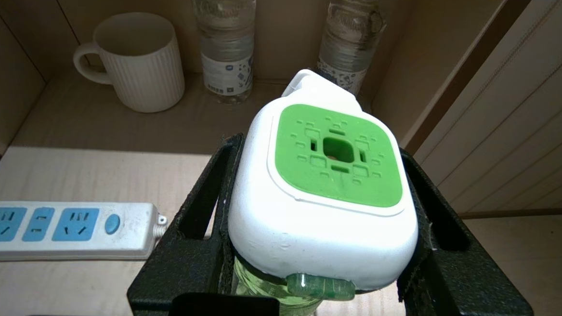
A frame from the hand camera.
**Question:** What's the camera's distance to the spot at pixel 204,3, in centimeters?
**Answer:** 32.3

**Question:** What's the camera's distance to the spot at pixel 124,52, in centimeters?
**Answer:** 41.0

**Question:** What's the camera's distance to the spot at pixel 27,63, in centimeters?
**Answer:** 40.1

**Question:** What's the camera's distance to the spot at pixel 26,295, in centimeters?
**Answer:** 29.0

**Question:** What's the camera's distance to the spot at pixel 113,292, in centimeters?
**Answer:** 29.1

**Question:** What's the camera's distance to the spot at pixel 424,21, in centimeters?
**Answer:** 33.7

